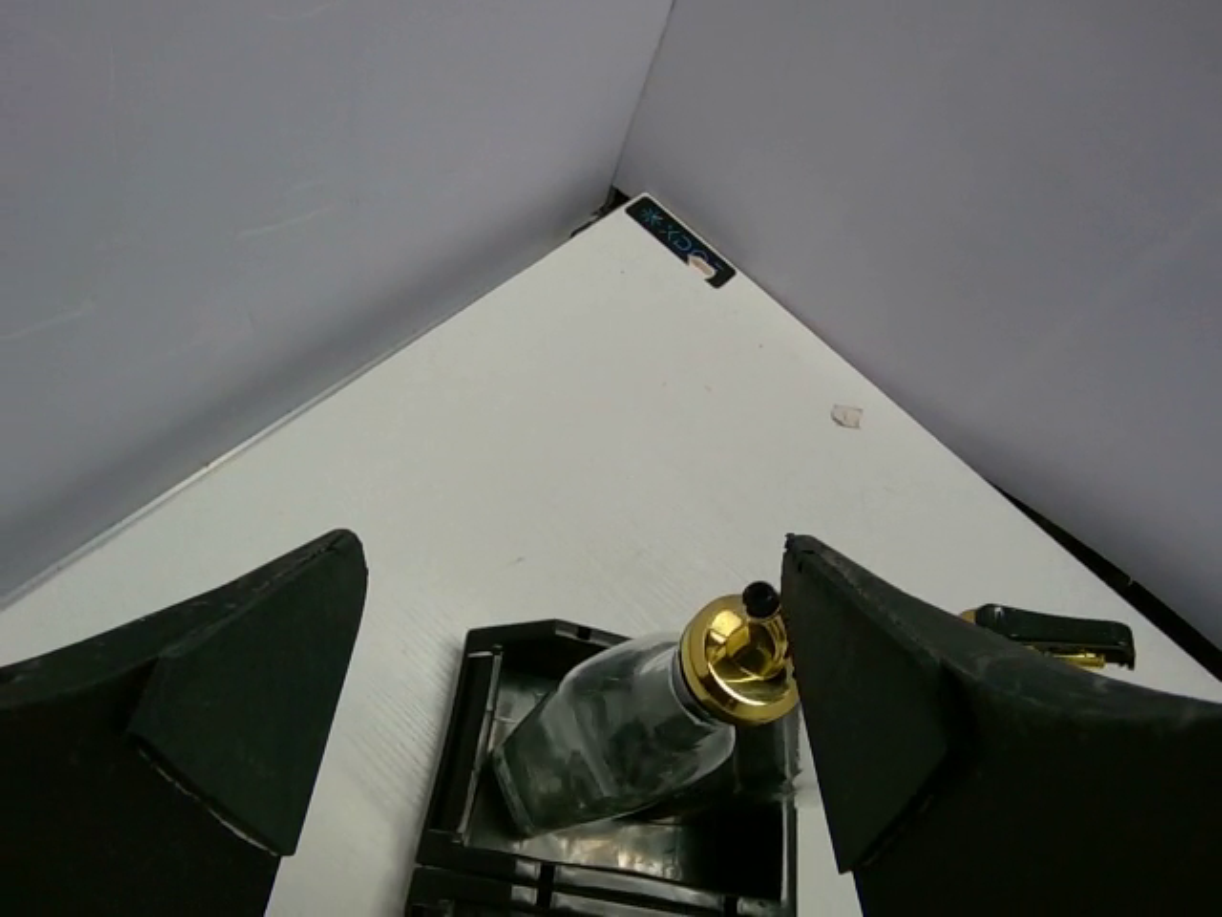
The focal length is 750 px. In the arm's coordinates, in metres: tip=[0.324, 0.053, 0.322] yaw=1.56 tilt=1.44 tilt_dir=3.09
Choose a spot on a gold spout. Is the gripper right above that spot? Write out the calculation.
Gold spout: at (737, 663)
Going straight down, the gripper lands at: (405, 781)
Offset right in the image ~ 0.058 m
Offset up in the image ~ -0.005 m (measured in the arm's xy plane; from this camera angle, the point appears above the landing spot)
Image right, in the arm's axes = (cos(yaw), sin(yaw)) = (cos(1.56), sin(1.56)) = (0.011, 1.000)
Image up, in the arm's axes = (-sin(yaw), cos(yaw)) = (-1.000, 0.011)
Move = offset right * image right + offset up * image up = 0.058 * (0.011, 1.000) + (-0.005) * (-1.000, 0.011) = (0.006, 0.058) m
New position = tip + move = (0.324, 0.053) + (0.006, 0.058) = (0.330, 0.111) m
Distance to move = sqrt(0.006**2 + 0.058**2) = 0.058 m
Lined up (within 0.02 m)? 0.058 >= 0.02, so no
